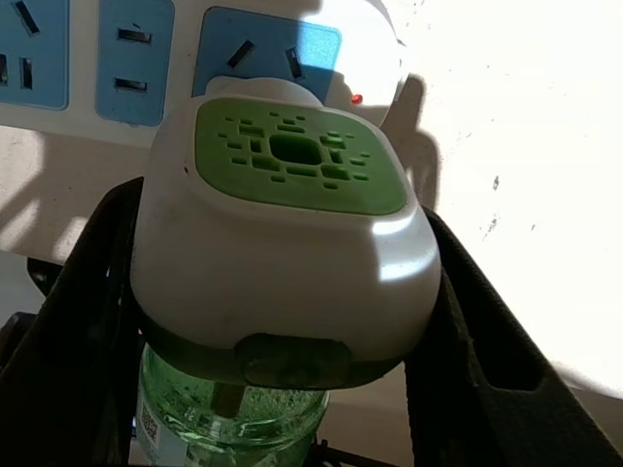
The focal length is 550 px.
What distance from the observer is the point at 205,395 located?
98 mm

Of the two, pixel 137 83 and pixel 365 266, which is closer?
pixel 365 266

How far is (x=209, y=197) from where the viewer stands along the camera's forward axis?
0.082m

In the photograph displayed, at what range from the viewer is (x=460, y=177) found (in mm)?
197

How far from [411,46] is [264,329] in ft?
0.384

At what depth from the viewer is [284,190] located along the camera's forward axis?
0.087 m

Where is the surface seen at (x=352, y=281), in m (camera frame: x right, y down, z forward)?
(0.006, 0.007, 0.085)

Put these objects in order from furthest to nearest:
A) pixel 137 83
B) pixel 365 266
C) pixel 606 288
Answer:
1. pixel 606 288
2. pixel 137 83
3. pixel 365 266

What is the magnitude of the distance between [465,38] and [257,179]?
0.113m

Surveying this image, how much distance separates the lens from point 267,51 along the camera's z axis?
0.148 m

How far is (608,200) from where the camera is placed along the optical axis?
0.682 feet

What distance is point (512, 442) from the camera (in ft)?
0.252

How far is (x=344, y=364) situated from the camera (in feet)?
0.291

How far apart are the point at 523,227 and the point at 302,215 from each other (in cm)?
14.7

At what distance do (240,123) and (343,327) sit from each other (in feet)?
0.134

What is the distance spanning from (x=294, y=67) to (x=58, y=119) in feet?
0.229

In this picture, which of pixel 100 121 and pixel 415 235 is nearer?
pixel 415 235

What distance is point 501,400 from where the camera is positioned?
8.2cm

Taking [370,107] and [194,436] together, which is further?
[370,107]

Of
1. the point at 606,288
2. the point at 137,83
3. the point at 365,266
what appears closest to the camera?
the point at 365,266

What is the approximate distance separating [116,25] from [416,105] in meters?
0.094

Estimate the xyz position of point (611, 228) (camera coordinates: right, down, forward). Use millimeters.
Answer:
(105, -2, 214)

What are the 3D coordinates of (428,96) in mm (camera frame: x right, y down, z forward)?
(35, -43, 180)
